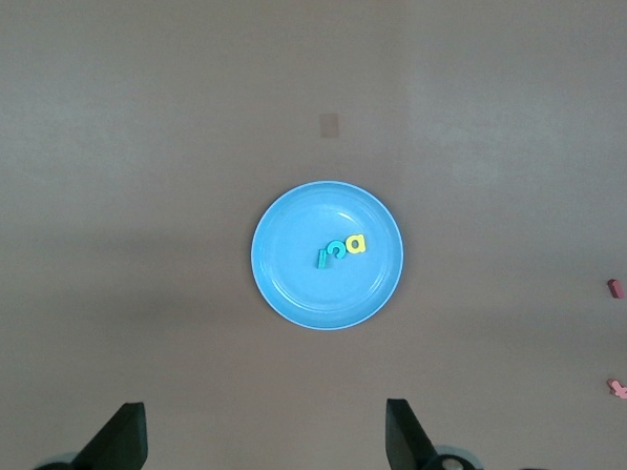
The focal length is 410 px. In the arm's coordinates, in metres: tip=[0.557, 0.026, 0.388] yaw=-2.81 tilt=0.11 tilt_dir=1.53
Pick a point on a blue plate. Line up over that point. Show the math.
Blue plate: at (319, 289)
Going straight down, the gripper lands at: (298, 247)
Offset right in the picture ~ 0.029 m
Offset up in the picture ~ -0.058 m
Picture right, in the arm's axes = (cos(yaw), sin(yaw)) = (cos(-2.81), sin(-2.81)) = (-0.946, -0.326)
Picture up, in the arm's axes = (-sin(yaw), cos(yaw)) = (0.326, -0.946)
Move = offset right * picture right + offset up * picture up = 0.029 * (-0.946, -0.326) + (-0.058) * (0.326, -0.946) = (-0.046, 0.045) m
New position = tip + move = (0.557, 0.026) + (-0.046, 0.045) = (0.511, 0.071) m
Length of the move = sqrt((-0.046)**2 + 0.045**2) = 0.064 m
Lined up to begin with (within 0.02 m)? 0.064 >= 0.02, so no
